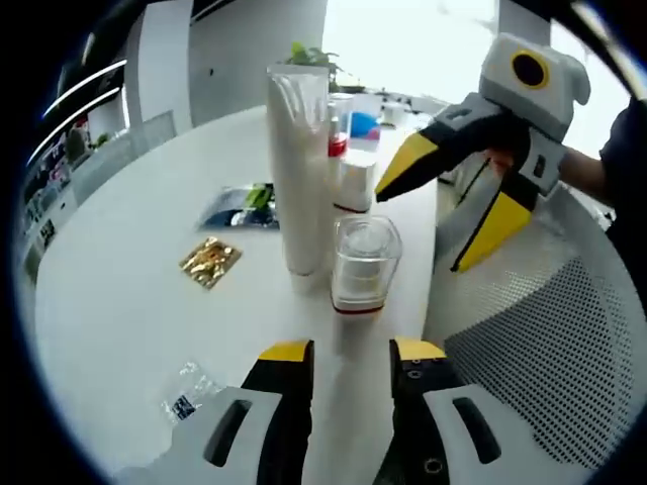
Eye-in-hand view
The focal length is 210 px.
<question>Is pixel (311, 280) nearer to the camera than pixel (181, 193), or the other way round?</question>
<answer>pixel (311, 280)</answer>
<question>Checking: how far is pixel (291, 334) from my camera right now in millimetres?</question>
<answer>173 mm</answer>
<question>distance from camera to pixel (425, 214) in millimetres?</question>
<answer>318 mm</answer>
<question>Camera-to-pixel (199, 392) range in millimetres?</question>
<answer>118 mm</answer>
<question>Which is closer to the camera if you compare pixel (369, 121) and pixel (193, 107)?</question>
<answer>pixel (369, 121)</answer>
